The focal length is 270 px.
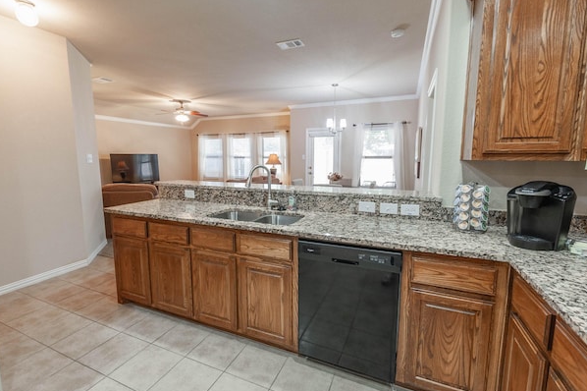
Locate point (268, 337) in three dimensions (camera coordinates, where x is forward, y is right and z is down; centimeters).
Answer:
(184, -17, 97)

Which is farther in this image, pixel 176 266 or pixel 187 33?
pixel 187 33

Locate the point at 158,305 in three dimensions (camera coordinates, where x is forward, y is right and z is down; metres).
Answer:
(2.20, -1.12, 0.90)

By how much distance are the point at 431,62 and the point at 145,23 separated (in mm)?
2969

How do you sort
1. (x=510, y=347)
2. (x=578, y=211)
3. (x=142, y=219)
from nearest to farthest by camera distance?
(x=510, y=347) < (x=578, y=211) < (x=142, y=219)

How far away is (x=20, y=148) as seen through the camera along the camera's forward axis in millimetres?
2591

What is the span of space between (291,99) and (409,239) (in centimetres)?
541

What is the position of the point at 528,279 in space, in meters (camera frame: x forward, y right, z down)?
(1.07, 0.91, 0.32)

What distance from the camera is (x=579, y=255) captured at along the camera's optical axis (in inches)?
50.5

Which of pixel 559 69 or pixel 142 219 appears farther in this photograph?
pixel 142 219

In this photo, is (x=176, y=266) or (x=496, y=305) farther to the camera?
(x=176, y=266)

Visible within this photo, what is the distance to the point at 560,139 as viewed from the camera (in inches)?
52.1

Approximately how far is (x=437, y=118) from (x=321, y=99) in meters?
4.56

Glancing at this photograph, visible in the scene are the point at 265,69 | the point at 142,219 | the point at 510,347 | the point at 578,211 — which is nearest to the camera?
the point at 510,347

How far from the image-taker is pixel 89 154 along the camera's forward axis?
340 centimetres

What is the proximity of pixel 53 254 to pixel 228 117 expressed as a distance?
6419 mm

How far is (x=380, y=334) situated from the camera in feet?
5.00

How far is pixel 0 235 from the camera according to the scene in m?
2.51

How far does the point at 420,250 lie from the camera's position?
138cm

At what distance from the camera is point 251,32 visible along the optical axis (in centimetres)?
284

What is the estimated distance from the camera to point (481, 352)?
136 centimetres

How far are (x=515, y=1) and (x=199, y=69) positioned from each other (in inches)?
147

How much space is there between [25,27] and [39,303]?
8.88ft
